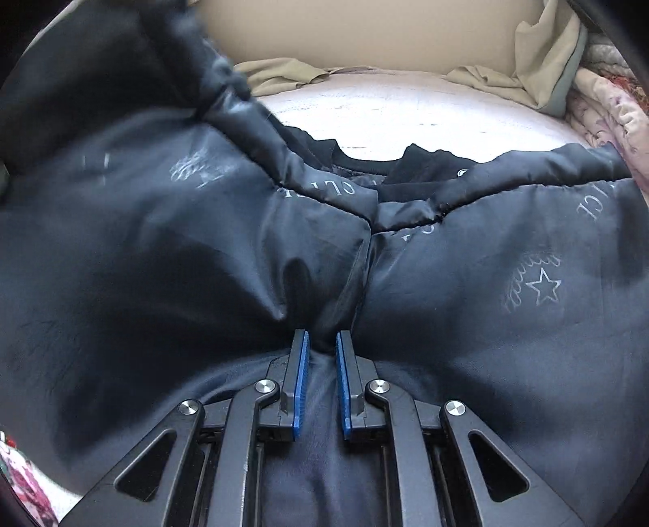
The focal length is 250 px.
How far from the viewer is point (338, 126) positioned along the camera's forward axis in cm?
32.5

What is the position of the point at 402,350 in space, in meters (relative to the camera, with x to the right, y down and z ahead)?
(0.035, 0.031, 0.100)

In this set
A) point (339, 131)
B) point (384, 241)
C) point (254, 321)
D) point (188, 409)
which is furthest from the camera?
point (339, 131)

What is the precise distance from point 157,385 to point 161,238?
0.060 meters

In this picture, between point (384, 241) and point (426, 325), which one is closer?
point (426, 325)

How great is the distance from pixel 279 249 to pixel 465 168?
0.587 ft

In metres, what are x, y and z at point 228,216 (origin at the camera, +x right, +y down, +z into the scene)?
(-0.040, -0.027, 0.102)

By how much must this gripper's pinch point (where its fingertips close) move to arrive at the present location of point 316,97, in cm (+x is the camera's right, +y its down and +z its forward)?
(-0.9, -41.6, 30.1)

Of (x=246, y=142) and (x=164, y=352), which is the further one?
(x=246, y=142)

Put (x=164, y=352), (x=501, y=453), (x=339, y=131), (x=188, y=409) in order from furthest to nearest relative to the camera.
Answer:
(x=339, y=131) > (x=164, y=352) > (x=188, y=409) > (x=501, y=453)

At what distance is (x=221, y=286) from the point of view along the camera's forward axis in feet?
0.316

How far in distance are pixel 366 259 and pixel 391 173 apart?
124 millimetres

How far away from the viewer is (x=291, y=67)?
1.760 feet

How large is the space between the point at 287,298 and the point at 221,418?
0.196 feet

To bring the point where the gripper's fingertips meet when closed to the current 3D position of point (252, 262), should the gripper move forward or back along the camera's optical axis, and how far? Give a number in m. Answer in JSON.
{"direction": "back", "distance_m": 0.025}

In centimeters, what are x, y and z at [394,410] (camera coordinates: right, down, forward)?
(2.2, 3.9, 6.4)

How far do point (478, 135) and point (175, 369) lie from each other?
39.4 cm

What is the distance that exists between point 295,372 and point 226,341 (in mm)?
36

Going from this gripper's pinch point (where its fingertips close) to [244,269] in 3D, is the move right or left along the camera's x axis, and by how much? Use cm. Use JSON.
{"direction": "left", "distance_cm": 3.3}

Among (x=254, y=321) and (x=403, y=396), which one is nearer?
(x=403, y=396)

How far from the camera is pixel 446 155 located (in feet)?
0.623

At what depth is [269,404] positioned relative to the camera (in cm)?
7.2

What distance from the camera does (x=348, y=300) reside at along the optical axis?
0.387ft

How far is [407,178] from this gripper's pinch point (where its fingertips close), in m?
0.157

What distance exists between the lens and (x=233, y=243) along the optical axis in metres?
0.101

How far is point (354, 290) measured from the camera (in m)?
0.119

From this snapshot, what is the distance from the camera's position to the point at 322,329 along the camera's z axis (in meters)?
0.117
